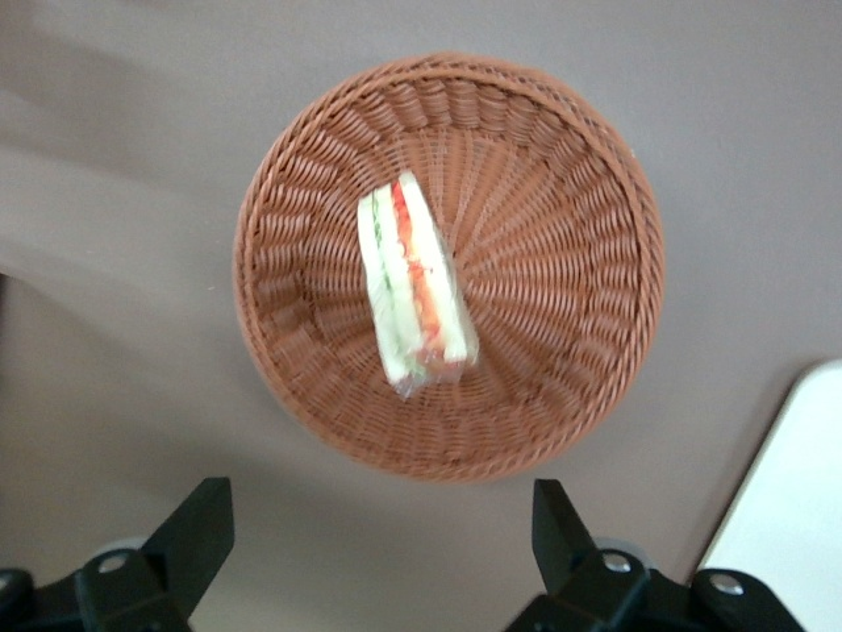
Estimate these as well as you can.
Query: If the robot was trying to centre the round reddish-brown basket at column 565, row 212, did its aim overshoot to the left?
Result: yes
Query: To slide the round reddish-brown basket at column 565, row 212 toward the centre of the photo, which side of it should I push, right or left?
Result: right
